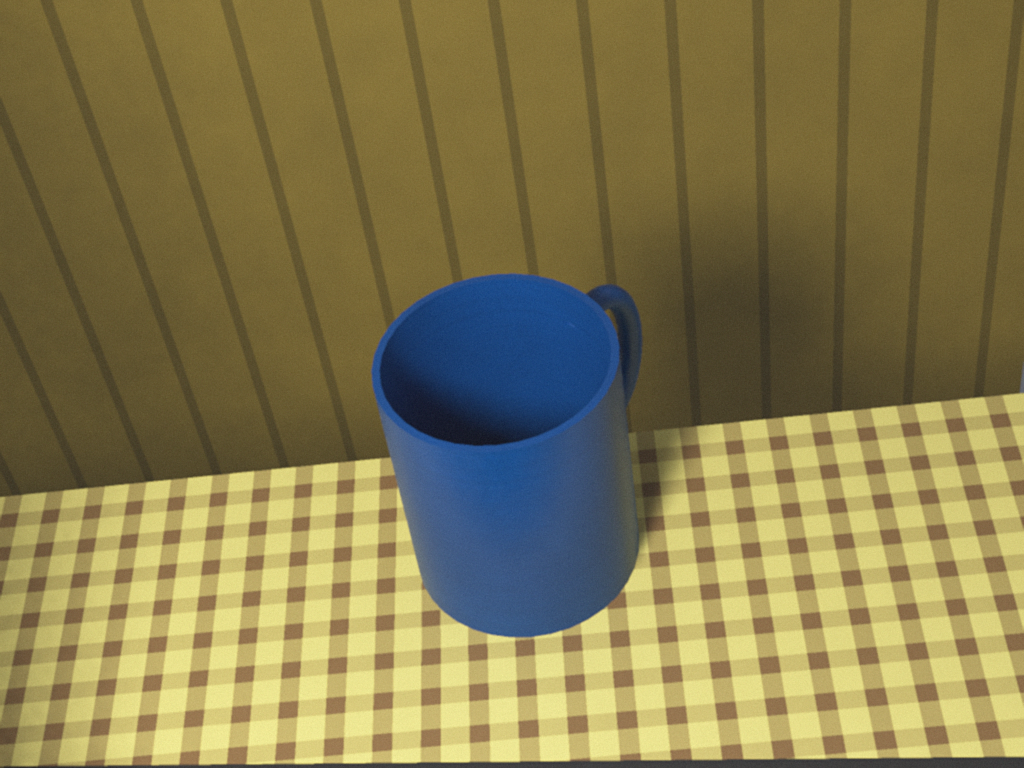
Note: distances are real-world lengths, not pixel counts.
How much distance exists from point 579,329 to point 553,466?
0.236 ft

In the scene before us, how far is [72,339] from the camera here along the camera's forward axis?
1.161 metres

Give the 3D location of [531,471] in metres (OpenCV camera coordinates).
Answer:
(0.007, 0.031, 0.627)

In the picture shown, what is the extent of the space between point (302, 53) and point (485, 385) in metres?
0.359

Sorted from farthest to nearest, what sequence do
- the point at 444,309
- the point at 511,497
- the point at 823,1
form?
the point at 823,1
the point at 444,309
the point at 511,497

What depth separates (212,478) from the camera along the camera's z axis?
775 mm

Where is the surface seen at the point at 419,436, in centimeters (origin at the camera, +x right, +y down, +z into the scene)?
(-3.3, 1.9, 62.6)

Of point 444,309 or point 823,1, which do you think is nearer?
point 444,309

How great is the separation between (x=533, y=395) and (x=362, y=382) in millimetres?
487

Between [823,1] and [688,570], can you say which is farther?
[823,1]

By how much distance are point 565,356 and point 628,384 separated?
0.146ft

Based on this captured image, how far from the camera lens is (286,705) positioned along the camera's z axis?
2.254 feet

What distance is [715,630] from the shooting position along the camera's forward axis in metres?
0.688

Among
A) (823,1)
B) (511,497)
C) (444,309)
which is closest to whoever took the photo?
(511,497)

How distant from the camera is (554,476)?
63.3 centimetres

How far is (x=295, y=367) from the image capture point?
3.890 ft

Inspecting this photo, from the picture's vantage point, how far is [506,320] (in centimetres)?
69.4

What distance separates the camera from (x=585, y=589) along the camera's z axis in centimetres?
68.5

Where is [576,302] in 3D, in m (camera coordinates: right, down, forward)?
(0.024, -0.031, 0.669)

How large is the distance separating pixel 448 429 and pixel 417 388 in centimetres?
3.6

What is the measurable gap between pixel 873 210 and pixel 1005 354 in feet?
0.555

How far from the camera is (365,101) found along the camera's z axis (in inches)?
40.56

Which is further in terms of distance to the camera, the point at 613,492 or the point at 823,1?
the point at 823,1
